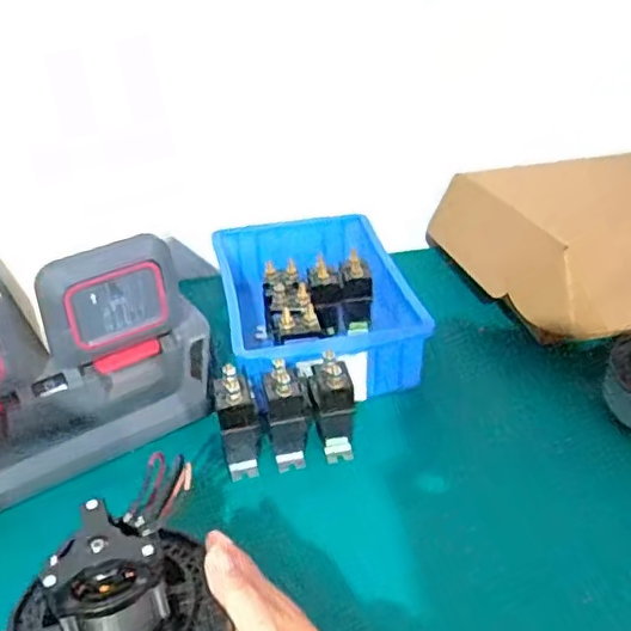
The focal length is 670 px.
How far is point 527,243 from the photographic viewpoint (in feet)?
2.132

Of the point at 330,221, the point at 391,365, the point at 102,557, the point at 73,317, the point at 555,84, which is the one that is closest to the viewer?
the point at 102,557

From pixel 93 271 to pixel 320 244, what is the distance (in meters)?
0.301

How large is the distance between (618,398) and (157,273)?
0.406 m

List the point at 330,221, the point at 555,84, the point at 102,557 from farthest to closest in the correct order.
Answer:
the point at 555,84 → the point at 330,221 → the point at 102,557

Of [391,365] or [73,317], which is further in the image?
[391,365]

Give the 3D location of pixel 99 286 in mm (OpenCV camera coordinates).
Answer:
(-168, -23, 525)

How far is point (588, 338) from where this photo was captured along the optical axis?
1.996 ft

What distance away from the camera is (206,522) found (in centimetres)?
51.1

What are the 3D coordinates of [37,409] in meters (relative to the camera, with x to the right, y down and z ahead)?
(-0.223, 0.075, 0.540)

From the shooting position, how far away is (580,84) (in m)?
0.846

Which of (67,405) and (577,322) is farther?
(577,322)

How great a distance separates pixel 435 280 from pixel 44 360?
42.5cm

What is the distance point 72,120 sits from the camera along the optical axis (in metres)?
0.938

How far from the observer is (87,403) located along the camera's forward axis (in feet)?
1.852

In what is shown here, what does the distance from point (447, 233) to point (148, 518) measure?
0.496m

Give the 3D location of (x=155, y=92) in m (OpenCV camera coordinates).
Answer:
(-0.219, -0.305, 0.921)

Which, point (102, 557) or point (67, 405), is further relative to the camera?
point (67, 405)

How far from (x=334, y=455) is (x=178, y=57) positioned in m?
0.650

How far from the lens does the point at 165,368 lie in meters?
0.594

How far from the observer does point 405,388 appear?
0.622m

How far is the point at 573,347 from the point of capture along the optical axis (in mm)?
609

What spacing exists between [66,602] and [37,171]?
681mm
